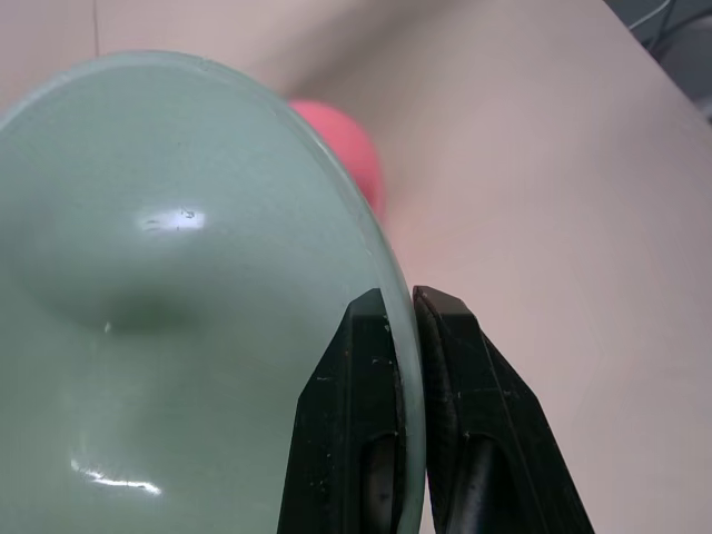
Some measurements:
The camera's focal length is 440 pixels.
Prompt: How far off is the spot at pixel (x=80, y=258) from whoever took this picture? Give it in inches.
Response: roughly 5.2 inches

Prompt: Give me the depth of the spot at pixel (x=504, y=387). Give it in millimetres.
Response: roughly 65 millimetres

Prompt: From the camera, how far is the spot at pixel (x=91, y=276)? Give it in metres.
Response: roughly 0.133 metres

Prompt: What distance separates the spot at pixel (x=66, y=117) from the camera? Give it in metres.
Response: roughly 0.109 metres

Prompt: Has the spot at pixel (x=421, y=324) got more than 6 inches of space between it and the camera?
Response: no

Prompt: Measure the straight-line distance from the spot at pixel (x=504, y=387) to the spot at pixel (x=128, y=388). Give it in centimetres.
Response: roughly 11.4 centimetres

